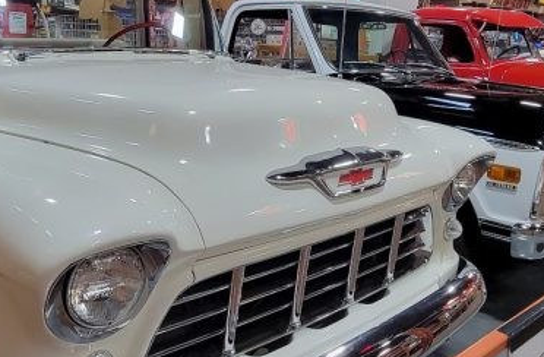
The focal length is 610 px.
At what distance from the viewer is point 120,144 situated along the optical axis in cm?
153

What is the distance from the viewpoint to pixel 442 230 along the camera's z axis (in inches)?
82.7

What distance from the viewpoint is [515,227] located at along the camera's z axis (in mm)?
2858

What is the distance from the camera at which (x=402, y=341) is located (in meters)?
1.67

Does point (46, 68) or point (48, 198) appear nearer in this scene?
point (48, 198)

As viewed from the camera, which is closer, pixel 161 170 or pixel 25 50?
pixel 161 170

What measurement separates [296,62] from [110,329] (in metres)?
2.92

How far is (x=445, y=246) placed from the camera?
7.02 ft

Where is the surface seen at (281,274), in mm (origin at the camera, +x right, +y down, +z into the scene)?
(24, 247, 1571)

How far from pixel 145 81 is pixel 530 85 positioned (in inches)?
140

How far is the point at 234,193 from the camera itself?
4.64 feet

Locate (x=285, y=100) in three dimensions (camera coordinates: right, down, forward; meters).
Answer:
(0.04, -0.22, 1.74)

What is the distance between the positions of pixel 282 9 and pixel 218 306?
9.31 feet

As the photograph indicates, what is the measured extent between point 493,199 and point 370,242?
1.36 m

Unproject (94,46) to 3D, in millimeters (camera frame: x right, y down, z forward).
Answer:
(-813, -604, 2812)

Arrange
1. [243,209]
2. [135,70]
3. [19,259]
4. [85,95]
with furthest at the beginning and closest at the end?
[135,70]
[85,95]
[243,209]
[19,259]

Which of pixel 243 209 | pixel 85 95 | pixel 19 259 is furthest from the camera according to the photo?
pixel 85 95

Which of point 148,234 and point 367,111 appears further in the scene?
point 367,111

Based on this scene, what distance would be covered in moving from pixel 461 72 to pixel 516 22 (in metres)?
1.11

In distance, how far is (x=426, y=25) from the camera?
5258mm

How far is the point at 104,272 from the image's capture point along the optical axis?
1180 mm

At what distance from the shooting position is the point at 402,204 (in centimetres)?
184

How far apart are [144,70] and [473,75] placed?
3622mm
